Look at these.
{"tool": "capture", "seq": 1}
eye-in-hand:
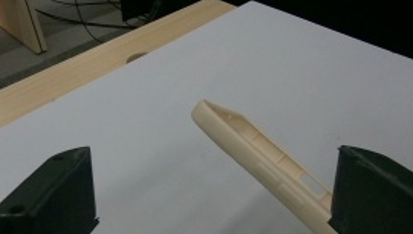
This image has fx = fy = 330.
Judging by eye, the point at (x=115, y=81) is 42 cm from the camera.
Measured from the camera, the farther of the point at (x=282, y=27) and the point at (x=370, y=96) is the point at (x=282, y=27).
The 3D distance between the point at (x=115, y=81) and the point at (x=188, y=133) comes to 13 cm.
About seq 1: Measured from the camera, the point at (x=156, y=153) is 33 cm away.
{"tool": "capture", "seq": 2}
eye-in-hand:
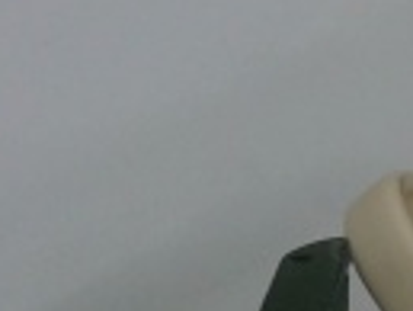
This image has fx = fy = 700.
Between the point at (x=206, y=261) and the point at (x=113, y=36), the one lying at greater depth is the point at (x=113, y=36).
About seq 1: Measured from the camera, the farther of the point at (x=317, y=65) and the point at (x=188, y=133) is the point at (x=317, y=65).
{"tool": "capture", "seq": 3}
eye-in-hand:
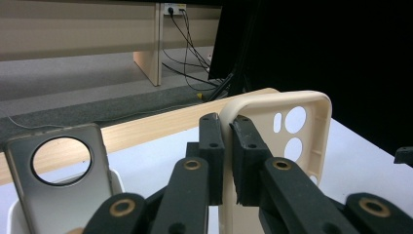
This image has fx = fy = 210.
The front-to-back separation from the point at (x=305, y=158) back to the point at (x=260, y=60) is 124 cm.
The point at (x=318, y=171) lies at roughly 20 cm from the camera.
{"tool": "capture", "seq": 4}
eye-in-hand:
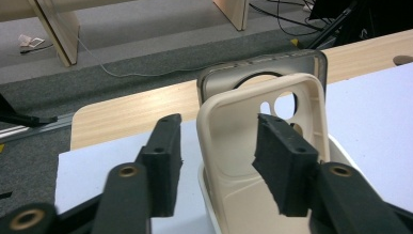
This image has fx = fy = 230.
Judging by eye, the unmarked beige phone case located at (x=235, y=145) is 14 cm from the camera.
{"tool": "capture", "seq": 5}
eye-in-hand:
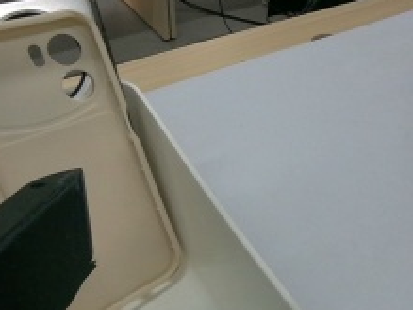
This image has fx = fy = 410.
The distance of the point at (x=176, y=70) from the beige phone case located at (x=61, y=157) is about 27 cm.
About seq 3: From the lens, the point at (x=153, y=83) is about 189 cm away.
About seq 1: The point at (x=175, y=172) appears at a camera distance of 31 cm.
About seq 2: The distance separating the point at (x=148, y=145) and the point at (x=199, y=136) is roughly 2 cm.
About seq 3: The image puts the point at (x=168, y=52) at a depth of 246 cm.
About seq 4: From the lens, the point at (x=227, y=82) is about 13 cm away.
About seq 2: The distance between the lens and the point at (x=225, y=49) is 31 cm.
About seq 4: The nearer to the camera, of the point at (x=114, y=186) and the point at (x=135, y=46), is the point at (x=114, y=186).
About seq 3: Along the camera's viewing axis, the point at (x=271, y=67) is 137 cm out.
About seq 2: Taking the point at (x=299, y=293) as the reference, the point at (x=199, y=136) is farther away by 20 cm.
